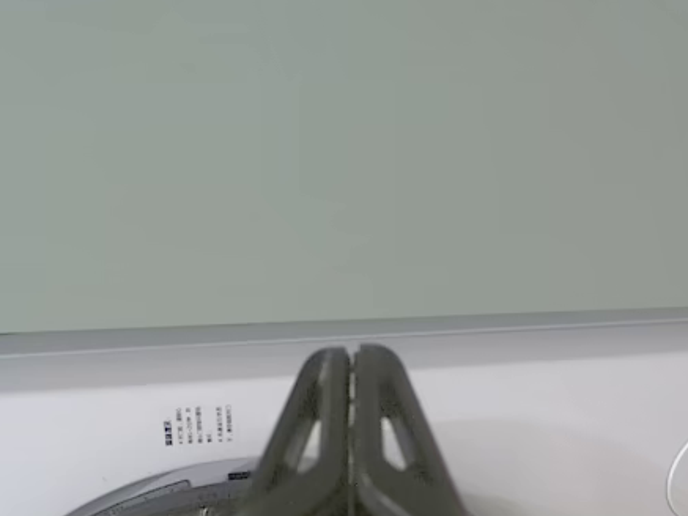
Along the viewing direction, how far away is point [186, 348]? In cm, please.
Estimated at 54.3 cm.

Is point [38, 139] further away from the camera than point [603, 427]? True or false?
false

Judge whether point [303, 255] lies more than 25 cm away from the camera. True or false?
true

How far apart, point to point, are point [603, 427] and point [303, 255]? In cm, please.
My estimate is 27.6 cm.

i need the depth for point [605, 92]
In cm, please.
It's about 52.1 cm away.

